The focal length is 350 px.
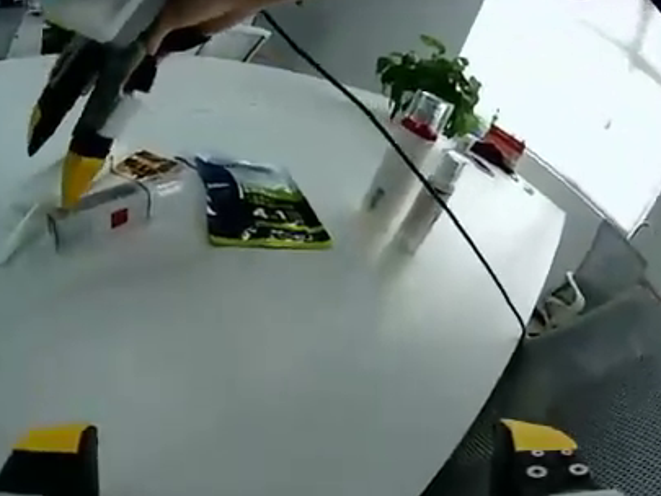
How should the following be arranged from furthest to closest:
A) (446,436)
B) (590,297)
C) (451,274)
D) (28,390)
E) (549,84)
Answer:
(549,84) > (590,297) > (451,274) > (446,436) > (28,390)

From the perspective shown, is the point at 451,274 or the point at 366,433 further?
the point at 451,274

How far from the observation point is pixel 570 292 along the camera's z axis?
1367 millimetres

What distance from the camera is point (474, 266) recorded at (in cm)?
44.2

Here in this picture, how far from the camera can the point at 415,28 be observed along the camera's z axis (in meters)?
2.378

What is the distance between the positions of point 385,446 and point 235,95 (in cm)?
69.7

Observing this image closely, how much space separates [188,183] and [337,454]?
28.6 cm

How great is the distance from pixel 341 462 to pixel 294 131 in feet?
1.778

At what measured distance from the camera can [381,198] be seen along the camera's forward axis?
1.299ft

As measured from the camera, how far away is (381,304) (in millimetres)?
295

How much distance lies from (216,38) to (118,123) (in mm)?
1115

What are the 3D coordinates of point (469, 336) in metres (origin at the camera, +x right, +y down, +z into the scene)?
(0.138, 0.085, 0.312)

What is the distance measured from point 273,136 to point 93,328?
0.433 metres

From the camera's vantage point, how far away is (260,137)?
503mm

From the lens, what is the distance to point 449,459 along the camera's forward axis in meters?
0.199

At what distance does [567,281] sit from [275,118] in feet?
5.122

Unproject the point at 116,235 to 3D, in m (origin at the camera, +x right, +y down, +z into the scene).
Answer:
(-0.166, -0.012, 0.231)

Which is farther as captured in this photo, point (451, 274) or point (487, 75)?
point (487, 75)

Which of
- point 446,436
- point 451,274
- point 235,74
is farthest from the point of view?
point 235,74

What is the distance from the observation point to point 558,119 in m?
1.931

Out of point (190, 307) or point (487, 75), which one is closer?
point (190, 307)

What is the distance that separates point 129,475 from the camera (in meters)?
0.115

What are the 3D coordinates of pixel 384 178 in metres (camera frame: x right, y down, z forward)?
(0.062, -0.080, 0.387)
